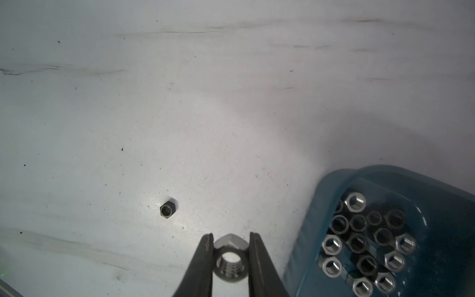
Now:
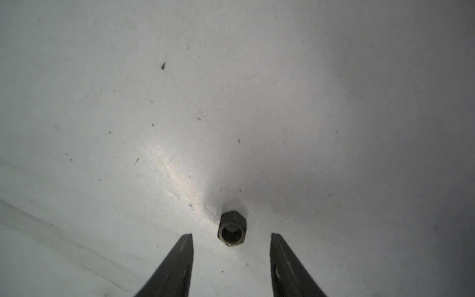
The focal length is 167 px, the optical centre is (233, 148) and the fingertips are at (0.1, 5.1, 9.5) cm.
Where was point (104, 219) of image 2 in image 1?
[109, 229]
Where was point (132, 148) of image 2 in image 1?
[116, 188]
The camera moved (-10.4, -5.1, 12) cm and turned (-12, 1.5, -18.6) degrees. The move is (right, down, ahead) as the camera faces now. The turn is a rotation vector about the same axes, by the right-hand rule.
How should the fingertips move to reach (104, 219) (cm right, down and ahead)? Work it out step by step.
Match in image 1: (109, 229)
Lens distortion: small, but non-square pixels can throw off triangulation
Depth ≈ 11.7 cm
Right of the camera ≈ -9.1 cm
Down from the camera ≈ 4.7 cm
Offset = (right, down, depth) − fingertips = (-9.1, 4.7, 11.7) − (0.1, 5.1, 9.5) = (-9.2, -0.4, 2.2) cm
If I closed now, would that point be between the fingertips? no
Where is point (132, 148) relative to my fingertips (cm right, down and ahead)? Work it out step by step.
Match in image 1: (116, 188)
Lens distortion: small, but non-square pixels can throw off triangulation
Depth ≈ 10.6 cm
Right of the camera = (x − centre x) × depth / focal length = (132 − 233) × 10.6 / 167 = -6.4 cm
Down from the camera = (y − centre y) × depth / focal length = (148 − 148) × 10.6 / 167 = 0.0 cm
Offset = (right, down, depth) − fingertips = (-6.4, 0.0, 10.6) − (0.1, 5.1, 9.5) = (-6.5, -5.1, 1.1) cm
If I closed now, would that point be between the fingertips? no
